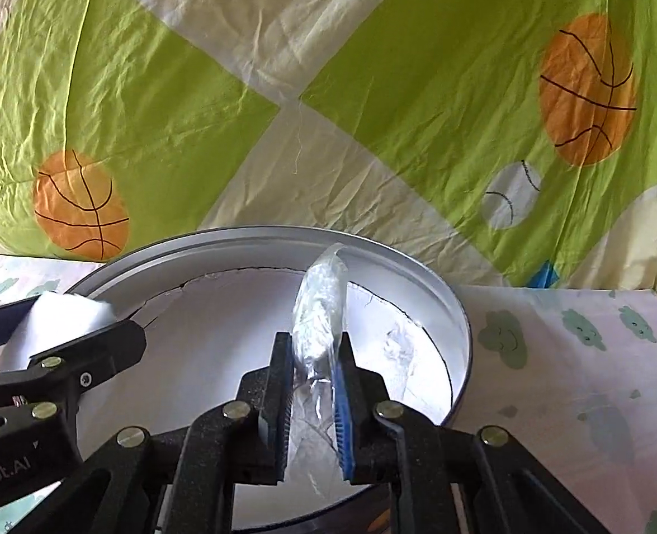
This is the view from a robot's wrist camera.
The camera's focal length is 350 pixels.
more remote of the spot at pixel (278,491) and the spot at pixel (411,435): the spot at pixel (278,491)
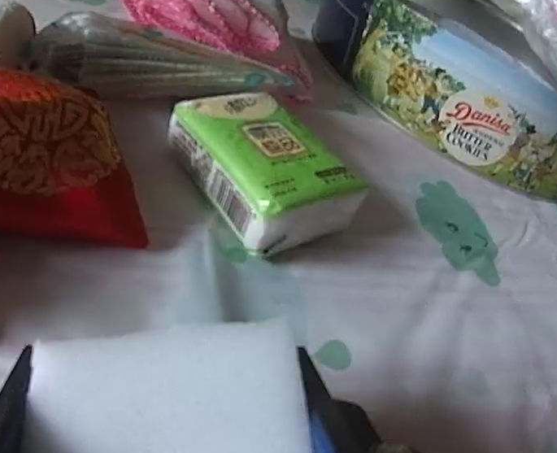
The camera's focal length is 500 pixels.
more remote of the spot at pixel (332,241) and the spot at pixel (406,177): the spot at pixel (406,177)
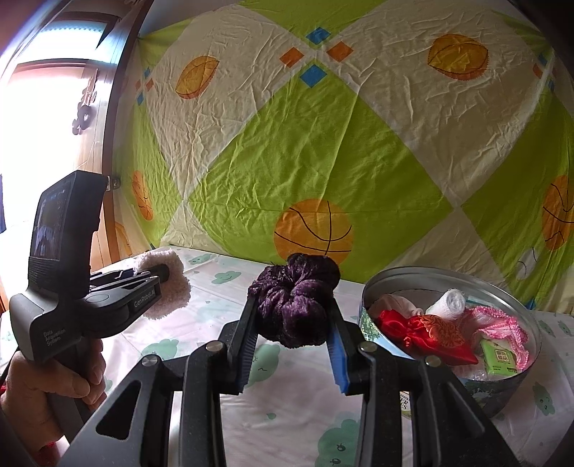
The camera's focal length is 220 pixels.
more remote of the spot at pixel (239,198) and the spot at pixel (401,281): the spot at pixel (239,198)
